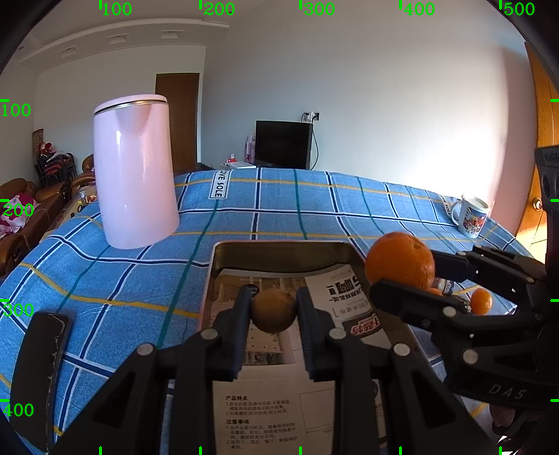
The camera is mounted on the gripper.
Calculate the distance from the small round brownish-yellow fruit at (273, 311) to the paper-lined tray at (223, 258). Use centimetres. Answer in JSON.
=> {"answer_cm": 13.3}
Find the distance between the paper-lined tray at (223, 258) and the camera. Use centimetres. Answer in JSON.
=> {"answer_cm": 22.6}
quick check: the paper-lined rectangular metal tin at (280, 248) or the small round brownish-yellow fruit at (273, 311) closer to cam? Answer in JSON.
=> {"answer": "small round brownish-yellow fruit"}
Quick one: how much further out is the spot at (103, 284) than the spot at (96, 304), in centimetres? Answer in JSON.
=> {"answer_cm": 2.9}
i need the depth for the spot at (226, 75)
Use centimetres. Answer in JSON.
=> {"answer_cm": 252.1}
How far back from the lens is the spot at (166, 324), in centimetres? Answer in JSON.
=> {"answer_cm": 16.4}
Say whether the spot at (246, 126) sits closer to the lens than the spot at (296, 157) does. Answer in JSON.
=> {"answer": false}
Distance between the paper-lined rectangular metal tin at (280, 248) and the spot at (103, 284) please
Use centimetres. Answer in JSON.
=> {"answer_cm": 21.8}
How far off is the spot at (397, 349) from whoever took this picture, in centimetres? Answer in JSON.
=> {"answer_cm": 6.4}
